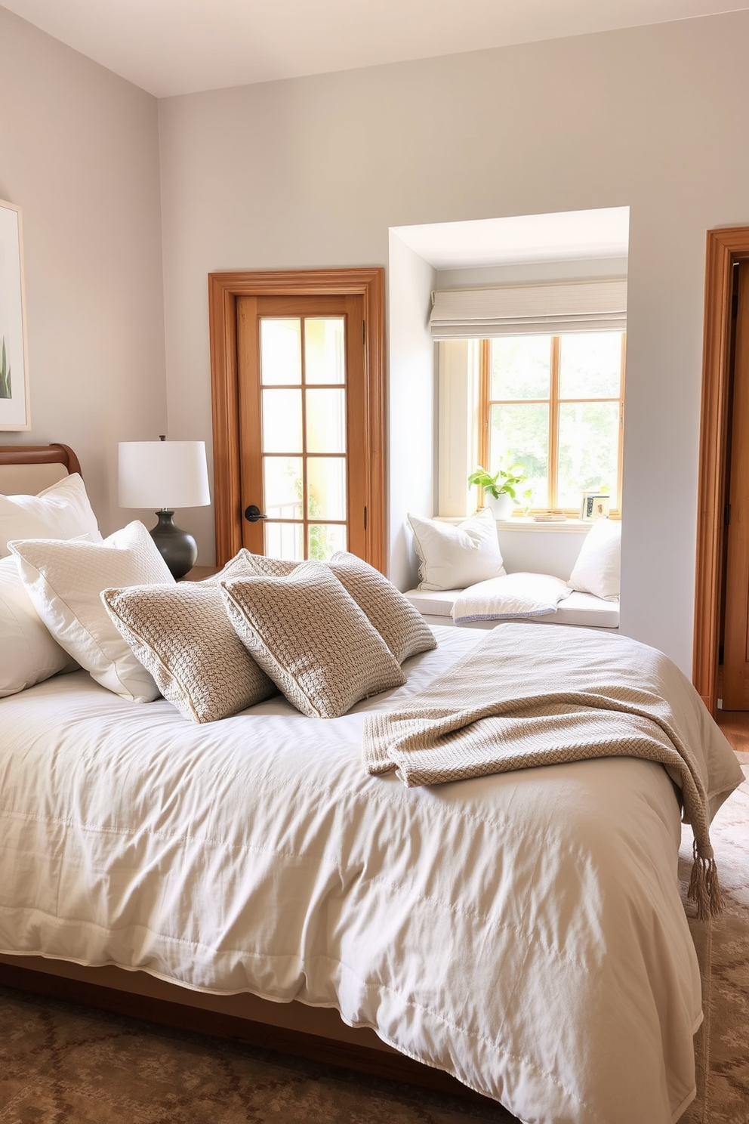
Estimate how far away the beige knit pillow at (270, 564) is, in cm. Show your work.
Opposite edges: (240, 550), (298, 565)
Physical span ≈ 17.2 cm
Apparent span = √((298 − 240)² + (565 − 550)²) = 60 px
Focal length ≈ 880 px
Depth = focal length × physical span / apparent span = 880 × 17.2 / 60 = 252.3 cm
